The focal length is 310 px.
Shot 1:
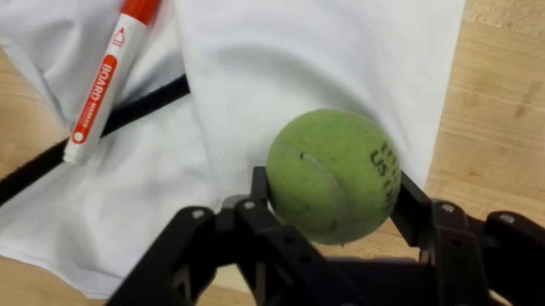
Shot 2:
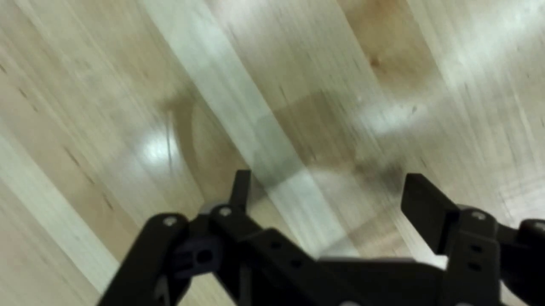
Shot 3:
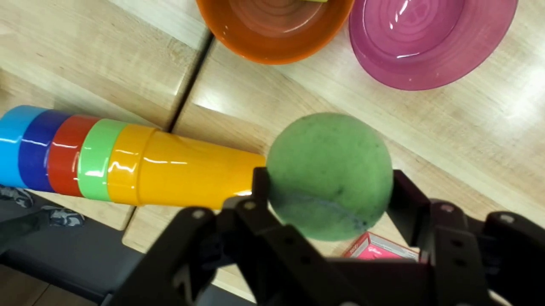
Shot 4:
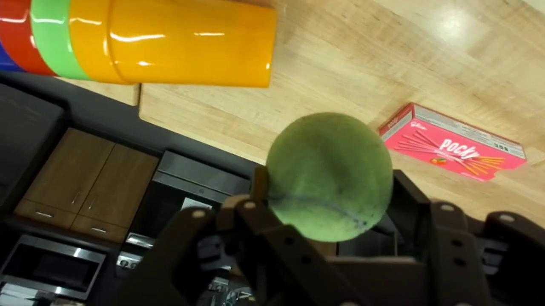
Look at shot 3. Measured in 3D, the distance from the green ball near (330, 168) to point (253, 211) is 36 millimetres.
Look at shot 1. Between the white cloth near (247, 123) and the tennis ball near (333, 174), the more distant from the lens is the white cloth.
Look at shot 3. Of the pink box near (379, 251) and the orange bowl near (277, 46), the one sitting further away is the pink box.
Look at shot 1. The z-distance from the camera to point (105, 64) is 191 millimetres.
